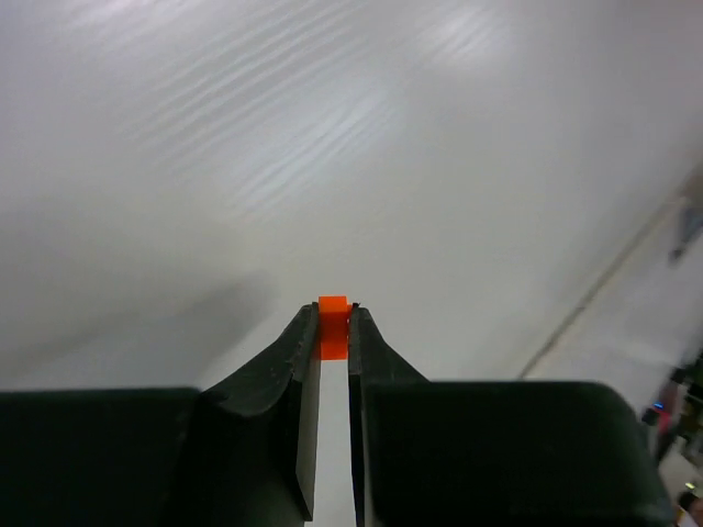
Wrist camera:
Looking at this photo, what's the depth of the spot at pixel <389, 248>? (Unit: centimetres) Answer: 21.6 cm
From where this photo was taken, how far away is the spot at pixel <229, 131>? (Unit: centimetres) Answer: 14.6 cm
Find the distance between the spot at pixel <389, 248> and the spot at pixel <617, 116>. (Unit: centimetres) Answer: 22.3 cm
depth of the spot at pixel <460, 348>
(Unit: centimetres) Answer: 29.5 cm
